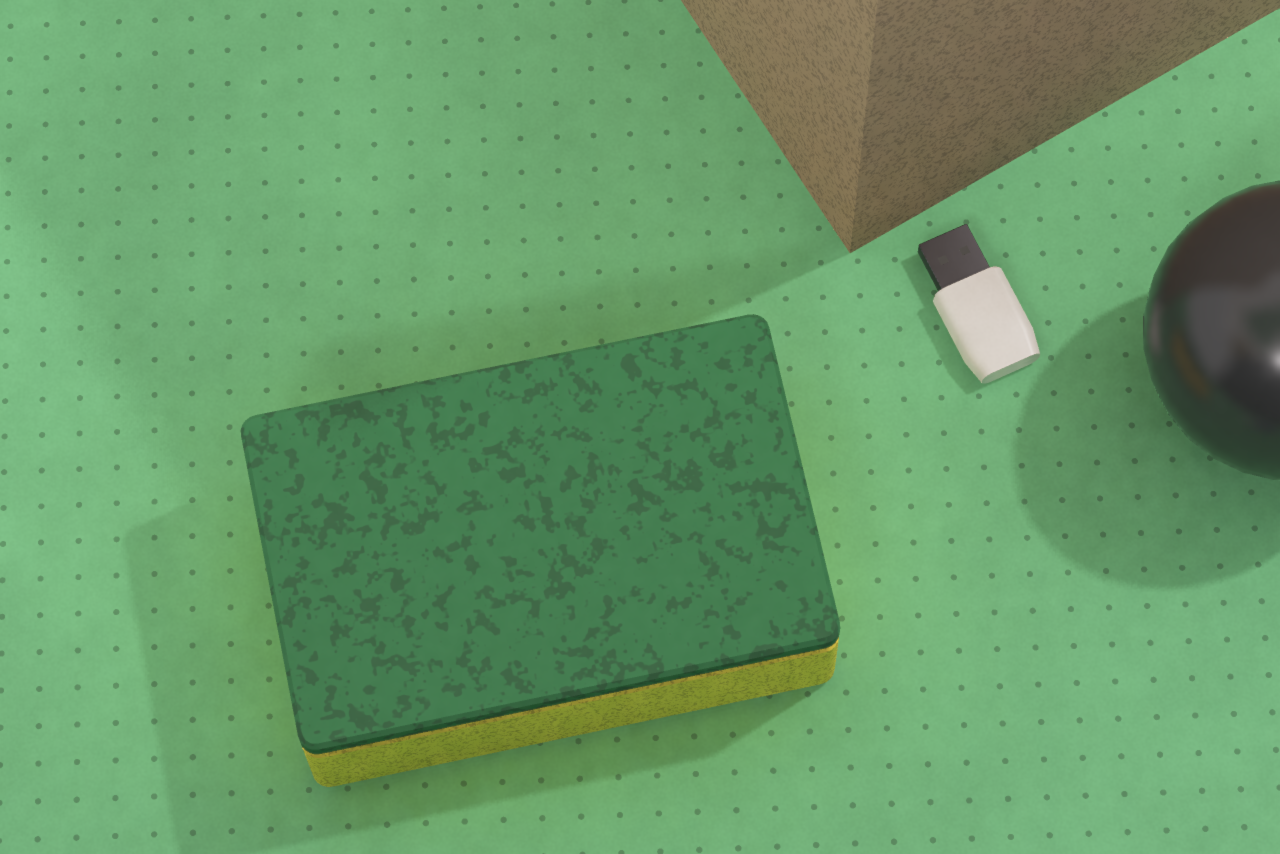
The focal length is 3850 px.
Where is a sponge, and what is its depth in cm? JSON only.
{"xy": [540, 550], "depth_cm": 79.8}
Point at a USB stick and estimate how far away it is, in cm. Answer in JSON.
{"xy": [978, 306], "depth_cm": 84.4}
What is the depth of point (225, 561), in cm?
83.5
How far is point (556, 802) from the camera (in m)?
0.817
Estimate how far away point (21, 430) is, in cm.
84.5
